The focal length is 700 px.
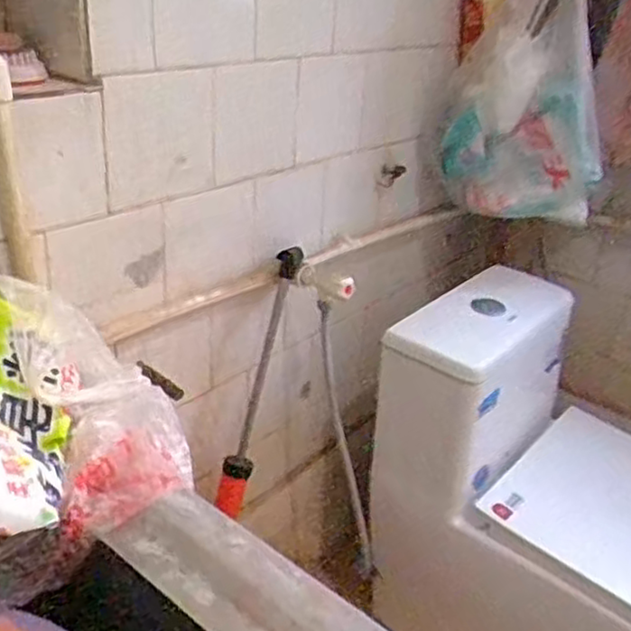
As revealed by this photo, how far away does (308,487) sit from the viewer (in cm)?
130.8

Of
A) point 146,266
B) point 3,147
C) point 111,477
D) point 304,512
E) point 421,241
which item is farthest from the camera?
point 304,512

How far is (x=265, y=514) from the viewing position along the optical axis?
125.8 centimetres

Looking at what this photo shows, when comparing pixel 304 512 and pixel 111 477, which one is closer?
pixel 111 477

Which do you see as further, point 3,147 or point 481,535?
point 481,535

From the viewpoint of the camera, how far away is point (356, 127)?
1.012 metres

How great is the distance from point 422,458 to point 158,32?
2.276 feet

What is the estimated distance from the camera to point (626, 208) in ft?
3.876

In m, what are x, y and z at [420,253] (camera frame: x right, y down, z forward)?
(0.184, -0.110, 1.212)

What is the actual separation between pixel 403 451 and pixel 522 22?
2.116 feet

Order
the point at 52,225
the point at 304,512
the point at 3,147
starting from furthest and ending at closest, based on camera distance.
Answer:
the point at 304,512 > the point at 52,225 > the point at 3,147

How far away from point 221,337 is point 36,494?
496 mm

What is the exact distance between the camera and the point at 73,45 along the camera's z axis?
2.230ft

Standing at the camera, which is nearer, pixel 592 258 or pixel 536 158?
pixel 536 158

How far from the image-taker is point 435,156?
1092 millimetres

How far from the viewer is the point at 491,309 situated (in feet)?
3.531

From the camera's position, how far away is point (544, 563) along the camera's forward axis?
1006mm

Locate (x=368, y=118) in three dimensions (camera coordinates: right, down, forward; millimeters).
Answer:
(78, -287, 1003)

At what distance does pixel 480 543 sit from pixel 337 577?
0.366 metres

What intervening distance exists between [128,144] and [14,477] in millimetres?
388

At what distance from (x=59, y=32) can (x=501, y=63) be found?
580mm

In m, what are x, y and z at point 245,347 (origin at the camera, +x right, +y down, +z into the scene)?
(-0.103, 0.047, 1.035)

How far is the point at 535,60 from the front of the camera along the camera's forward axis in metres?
0.904
